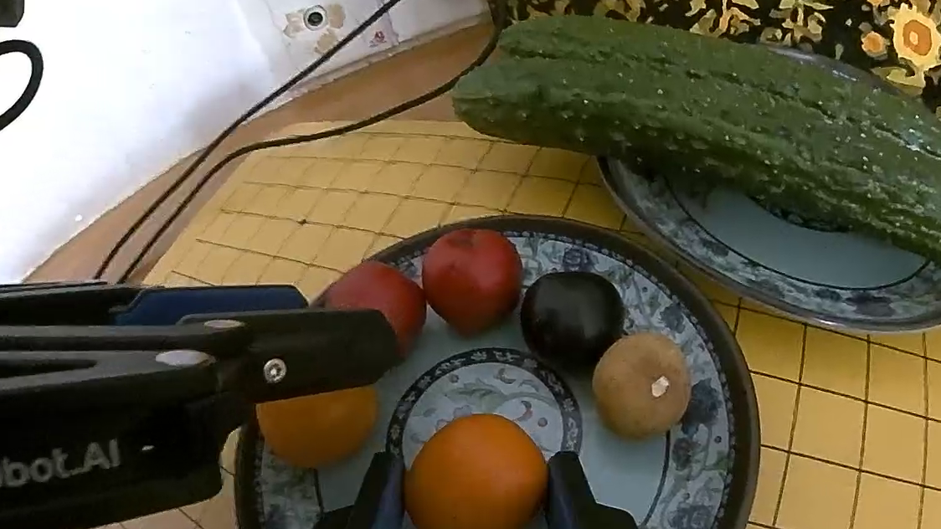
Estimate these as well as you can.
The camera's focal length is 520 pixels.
If a sideways scanning beam hits the cucumbers after the tomatoes, is it travelling toward the left or right?
Answer: Right
To set a cup down right next to the cucumbers, which side of the image should it go on, right or left?
Answer: Right
If a waterline drawn on the image rose steadily from its bottom edge, which of the cucumbers or the tomatoes would it reach first?
Answer: The tomatoes
